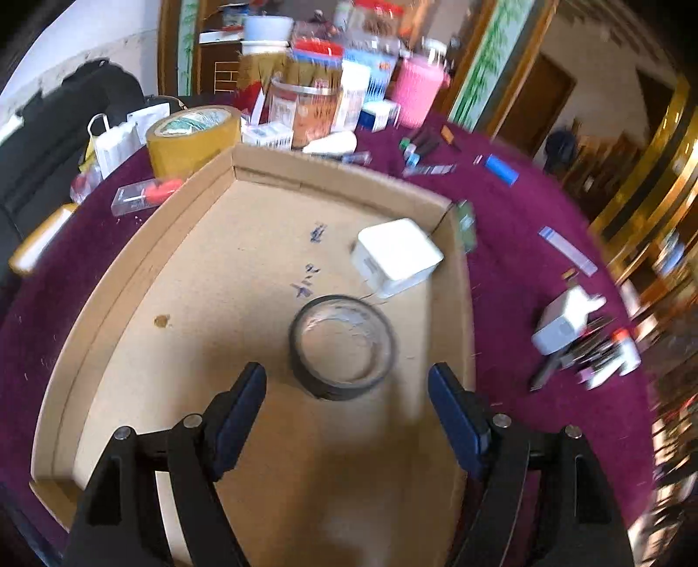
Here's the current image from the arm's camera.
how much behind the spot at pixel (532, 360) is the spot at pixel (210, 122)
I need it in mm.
36 millimetres

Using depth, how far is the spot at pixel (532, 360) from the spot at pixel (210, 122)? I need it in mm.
411 millimetres

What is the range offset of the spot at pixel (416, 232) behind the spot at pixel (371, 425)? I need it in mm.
60 millimetres

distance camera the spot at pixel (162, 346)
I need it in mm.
131 millimetres

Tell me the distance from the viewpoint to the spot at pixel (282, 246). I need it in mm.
190 millimetres

